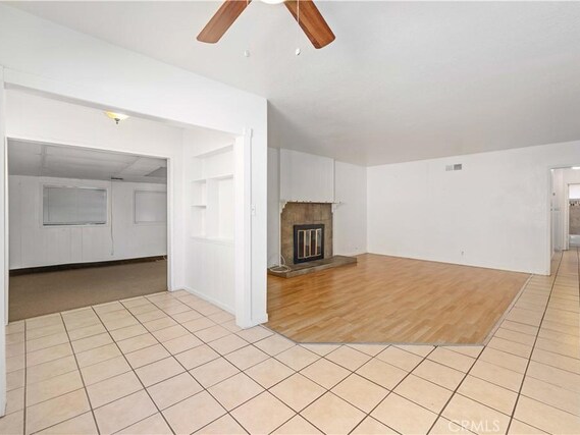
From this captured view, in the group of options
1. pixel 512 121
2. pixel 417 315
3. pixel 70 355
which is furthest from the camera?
pixel 512 121

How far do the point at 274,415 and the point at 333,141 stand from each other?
14.4ft

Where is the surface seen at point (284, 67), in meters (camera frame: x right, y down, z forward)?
(-0.05, -1.36, 2.41)

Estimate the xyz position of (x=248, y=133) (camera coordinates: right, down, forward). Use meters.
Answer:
(-0.46, -0.91, 2.87)

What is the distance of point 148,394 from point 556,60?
4.16 metres

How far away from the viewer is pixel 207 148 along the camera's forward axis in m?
3.68

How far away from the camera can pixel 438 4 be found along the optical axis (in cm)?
165

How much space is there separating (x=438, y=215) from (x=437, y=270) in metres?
1.55

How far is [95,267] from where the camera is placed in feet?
20.5

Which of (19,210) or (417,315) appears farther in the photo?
(19,210)

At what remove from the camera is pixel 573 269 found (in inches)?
222

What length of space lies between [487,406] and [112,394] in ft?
8.26

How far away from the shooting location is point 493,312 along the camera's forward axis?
3.32 metres

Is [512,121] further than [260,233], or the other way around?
[512,121]

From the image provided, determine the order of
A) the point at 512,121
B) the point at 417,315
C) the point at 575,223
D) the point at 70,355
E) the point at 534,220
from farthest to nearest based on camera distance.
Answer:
the point at 575,223 > the point at 534,220 > the point at 512,121 > the point at 417,315 > the point at 70,355

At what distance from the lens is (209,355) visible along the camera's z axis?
236 centimetres

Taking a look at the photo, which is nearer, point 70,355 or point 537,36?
point 537,36

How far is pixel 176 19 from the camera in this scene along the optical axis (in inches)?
71.4

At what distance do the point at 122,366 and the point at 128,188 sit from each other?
5865mm

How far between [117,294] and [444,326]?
4.51 m

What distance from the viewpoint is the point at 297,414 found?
1664mm

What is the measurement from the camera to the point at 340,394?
1.84 meters

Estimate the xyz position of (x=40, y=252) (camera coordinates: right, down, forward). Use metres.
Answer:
(-5.39, 0.74, 5.67)
